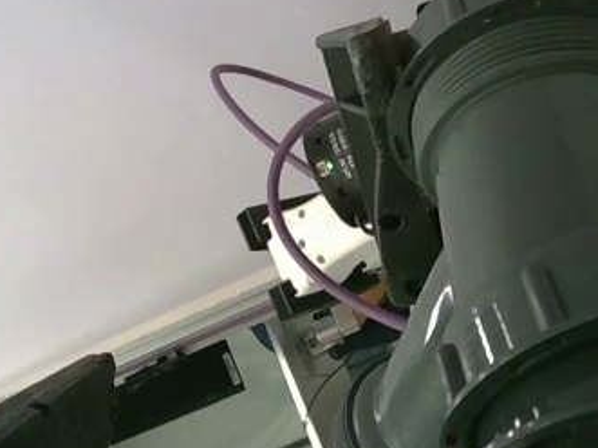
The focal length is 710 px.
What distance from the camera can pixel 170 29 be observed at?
28.30 inches

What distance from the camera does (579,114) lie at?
139 millimetres

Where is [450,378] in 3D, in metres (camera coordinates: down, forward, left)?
(0.027, 0.123, -0.027)

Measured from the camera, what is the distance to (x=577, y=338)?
107 mm

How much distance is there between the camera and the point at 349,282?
551mm

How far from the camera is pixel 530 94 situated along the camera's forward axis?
145 mm

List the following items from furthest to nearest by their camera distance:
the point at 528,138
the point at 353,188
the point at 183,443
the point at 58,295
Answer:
the point at 183,443 → the point at 58,295 → the point at 353,188 → the point at 528,138

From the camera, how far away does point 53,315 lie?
0.849 metres

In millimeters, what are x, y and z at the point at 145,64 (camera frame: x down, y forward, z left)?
(-159, 730, 154)

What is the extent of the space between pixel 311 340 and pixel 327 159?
71.8 cm

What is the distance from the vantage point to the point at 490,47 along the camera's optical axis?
5.98 inches

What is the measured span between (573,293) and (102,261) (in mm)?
767

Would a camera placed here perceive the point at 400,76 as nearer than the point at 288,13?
Yes

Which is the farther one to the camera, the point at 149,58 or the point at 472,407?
the point at 149,58

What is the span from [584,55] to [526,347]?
0.070m

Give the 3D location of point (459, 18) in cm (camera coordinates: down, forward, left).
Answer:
(-4.4, 15.5, -3.5)

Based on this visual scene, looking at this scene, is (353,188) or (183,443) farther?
(183,443)

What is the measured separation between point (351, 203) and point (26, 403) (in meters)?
0.250

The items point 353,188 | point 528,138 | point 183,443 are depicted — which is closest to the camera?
point 528,138

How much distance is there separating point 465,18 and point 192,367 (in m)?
0.885

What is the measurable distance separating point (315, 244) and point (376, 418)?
30.1 cm

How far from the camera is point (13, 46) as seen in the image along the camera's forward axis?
2.292ft

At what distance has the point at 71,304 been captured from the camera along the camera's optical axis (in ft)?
2.772
